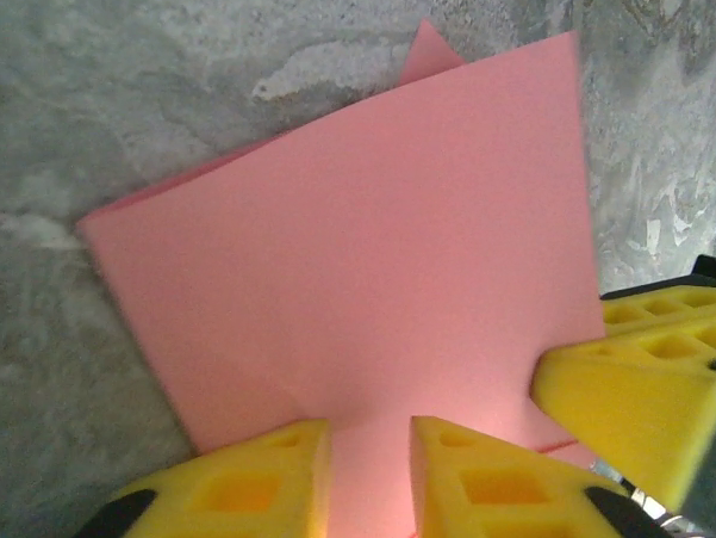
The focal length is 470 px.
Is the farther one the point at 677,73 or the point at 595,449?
the point at 677,73

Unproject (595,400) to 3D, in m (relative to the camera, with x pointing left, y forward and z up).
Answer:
(-0.056, 0.110, -0.031)

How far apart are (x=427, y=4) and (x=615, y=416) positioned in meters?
0.100

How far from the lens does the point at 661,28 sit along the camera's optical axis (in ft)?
0.628

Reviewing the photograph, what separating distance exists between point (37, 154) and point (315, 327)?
0.160 feet

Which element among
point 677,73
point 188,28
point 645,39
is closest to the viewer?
point 188,28

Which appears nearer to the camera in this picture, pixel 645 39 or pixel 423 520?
pixel 423 520

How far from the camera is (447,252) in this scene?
10.0 centimetres

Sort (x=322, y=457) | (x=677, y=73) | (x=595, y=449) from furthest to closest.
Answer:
1. (x=677, y=73)
2. (x=595, y=449)
3. (x=322, y=457)

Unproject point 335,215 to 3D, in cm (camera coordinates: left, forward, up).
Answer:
(0.4, 8.2, 0.9)

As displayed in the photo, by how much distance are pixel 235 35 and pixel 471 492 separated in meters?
0.075

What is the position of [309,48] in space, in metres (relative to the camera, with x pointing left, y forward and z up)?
(0.008, 0.074, 0.035)

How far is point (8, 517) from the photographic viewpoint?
0.194 ft

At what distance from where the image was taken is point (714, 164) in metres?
0.340

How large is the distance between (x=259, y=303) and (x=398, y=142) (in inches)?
1.54

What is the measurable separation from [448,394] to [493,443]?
1.39 inches

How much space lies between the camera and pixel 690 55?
9.11 inches

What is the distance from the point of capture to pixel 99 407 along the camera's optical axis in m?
0.064

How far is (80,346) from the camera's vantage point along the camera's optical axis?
0.060 meters

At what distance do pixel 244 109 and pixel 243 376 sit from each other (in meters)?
0.042

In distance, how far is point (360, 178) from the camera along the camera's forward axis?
0.083m

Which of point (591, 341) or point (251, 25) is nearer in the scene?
point (251, 25)

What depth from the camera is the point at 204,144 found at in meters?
0.066
